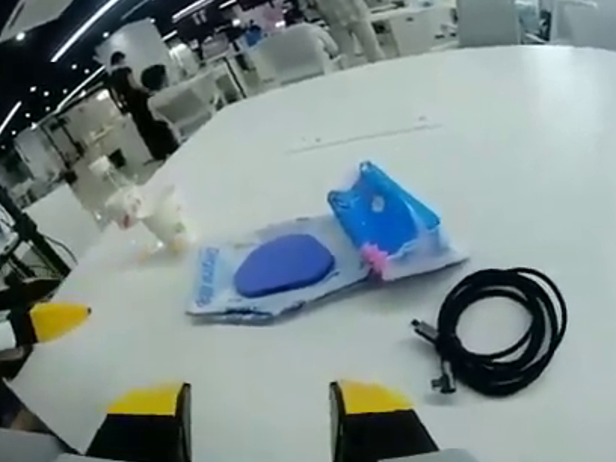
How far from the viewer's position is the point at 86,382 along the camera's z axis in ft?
0.953

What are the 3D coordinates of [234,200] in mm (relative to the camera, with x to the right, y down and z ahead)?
(-119, -52, 512)

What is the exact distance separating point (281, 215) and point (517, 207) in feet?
0.981

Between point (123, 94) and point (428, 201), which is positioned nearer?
point (428, 201)

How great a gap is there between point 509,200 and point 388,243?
0.173 meters

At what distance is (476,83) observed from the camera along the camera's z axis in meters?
0.591

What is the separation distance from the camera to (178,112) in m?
2.598

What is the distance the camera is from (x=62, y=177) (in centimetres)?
455.1

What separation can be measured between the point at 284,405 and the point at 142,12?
6.305 metres

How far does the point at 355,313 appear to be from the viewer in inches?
10.65

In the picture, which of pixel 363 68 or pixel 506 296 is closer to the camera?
pixel 506 296

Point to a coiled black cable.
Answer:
(500, 328)

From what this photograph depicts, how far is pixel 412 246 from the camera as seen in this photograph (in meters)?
0.248

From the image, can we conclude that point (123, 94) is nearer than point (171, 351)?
No

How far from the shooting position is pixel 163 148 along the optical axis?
342.5 centimetres

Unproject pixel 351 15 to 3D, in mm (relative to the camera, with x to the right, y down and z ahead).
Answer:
(415, -1732, 2146)

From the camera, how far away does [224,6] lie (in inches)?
110.15

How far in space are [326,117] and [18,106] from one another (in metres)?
6.240
